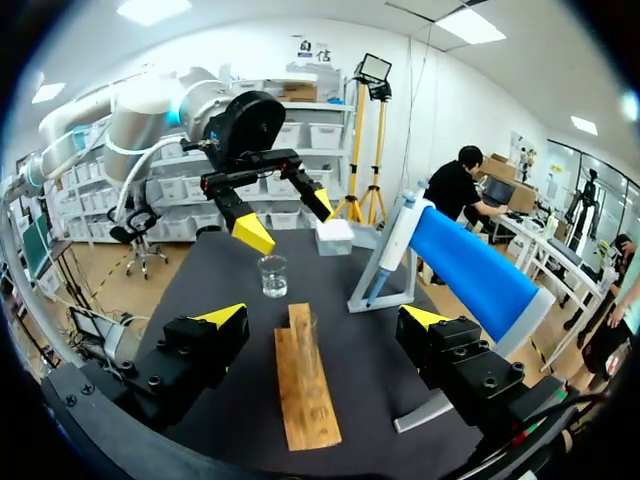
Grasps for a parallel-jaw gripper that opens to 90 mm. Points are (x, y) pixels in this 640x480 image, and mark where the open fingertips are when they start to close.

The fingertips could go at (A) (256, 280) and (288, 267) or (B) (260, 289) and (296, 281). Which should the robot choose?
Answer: A

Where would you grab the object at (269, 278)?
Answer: [[255, 276], [292, 273]]

